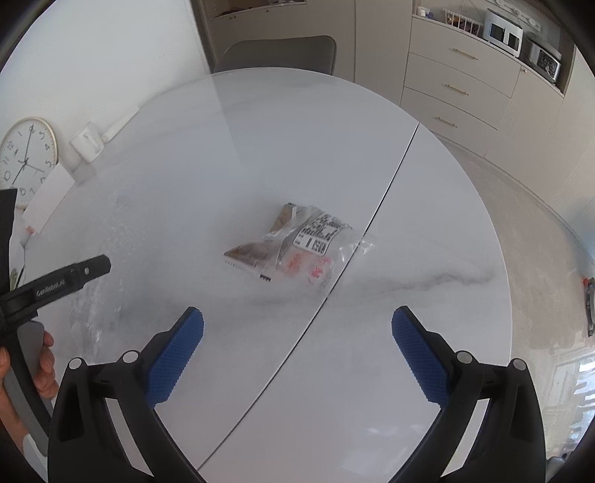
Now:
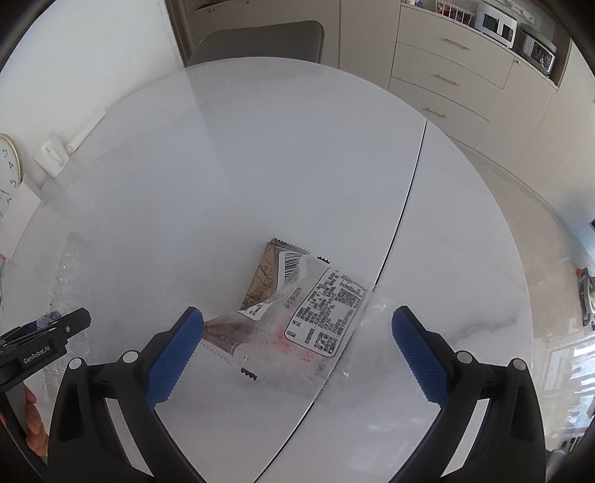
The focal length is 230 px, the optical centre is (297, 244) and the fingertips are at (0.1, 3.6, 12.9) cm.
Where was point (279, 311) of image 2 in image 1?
[291, 233]
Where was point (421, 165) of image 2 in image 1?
[408, 159]
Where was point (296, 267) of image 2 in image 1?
[304, 212]
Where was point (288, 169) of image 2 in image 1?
[298, 158]
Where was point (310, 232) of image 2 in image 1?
[314, 200]
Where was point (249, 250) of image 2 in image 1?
[266, 211]
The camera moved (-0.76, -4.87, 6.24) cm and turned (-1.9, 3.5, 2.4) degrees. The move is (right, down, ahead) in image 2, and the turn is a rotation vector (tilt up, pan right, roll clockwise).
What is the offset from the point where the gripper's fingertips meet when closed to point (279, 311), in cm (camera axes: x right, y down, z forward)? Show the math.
In image 1: (291, 233)
Lens distortion: small
With the camera's turn undone = (291, 233) rotated by (1.9, -3.5, -2.4) degrees = (276, 226)
Disparity in y = 226 - 311 = -85 px
Pixels from centre = 226 - 244 = -18 px
Depth = (focal length * move down - pixels from centre * move ahead) / disparity = (230 * (-4.87) - (-18) * 6.24) / (-85) = (-1120.1 - (-112.32)) / (-85) = -1007.78 / (-85) = 11.9 cm
Right of the camera: about -1.0 cm
Down from the camera: about 3.6 cm
Offset = (right, down, depth) - fingertips = (-1.0, 3.6, 11.9) - (0.1, 3.6, 12.9) = (-1.1, 0.0, -1.0) cm
If I closed now, would that point be between the fingertips? yes
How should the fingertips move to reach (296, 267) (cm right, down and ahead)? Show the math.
In image 1: (304, 212)
Lens distortion: small
With the camera's turn undone = (304, 212) rotated by (1.9, -3.5, -2.4) degrees = (288, 204)
Disparity in y = 204 - 267 = -63 px
Pixels from centre = 204 - 244 = -40 px
Depth = (focal length * move down - pixels from centre * move ahead) / disparity = (230 * (-4.87) - (-40) * 6.24) / (-63) = (-1120.1 - (-249.6)) / (-63) = -870.5 / (-63) = 13.8 cm
Right of the camera = (x - centre x) * depth / focal length = (296 - 297) * 13.8 / 230 = -0.1 cm
Down from the camera = (y - centre y) * depth / focal length = (267 - 244) * 13.8 / 230 = 1.4 cm
Offset = (right, down, depth) - fingertips = (-0.1, 1.4, 13.8) - (0.1, 3.6, 12.9) = (-0.2, -2.2, 0.9) cm
If I closed now, would that point be between the fingertips? no
